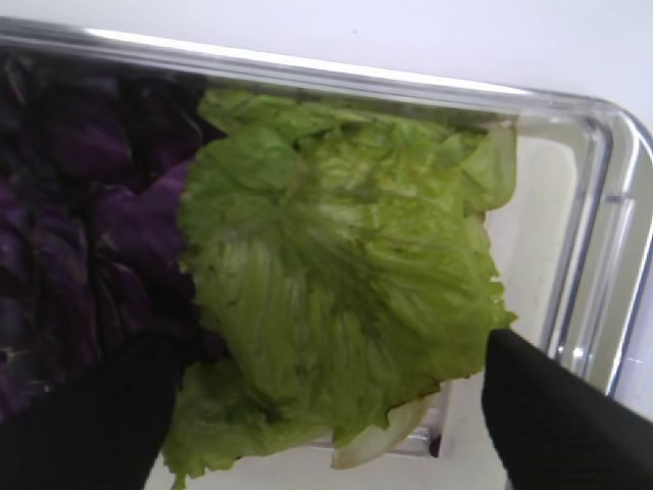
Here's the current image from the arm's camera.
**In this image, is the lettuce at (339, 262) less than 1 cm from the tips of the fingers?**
No

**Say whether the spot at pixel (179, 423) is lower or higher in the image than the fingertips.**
Lower

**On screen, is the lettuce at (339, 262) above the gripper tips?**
Yes

